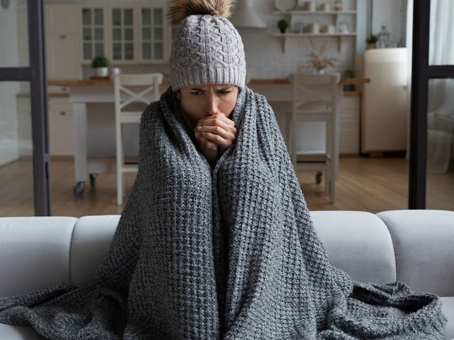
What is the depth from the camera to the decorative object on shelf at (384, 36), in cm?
750.8
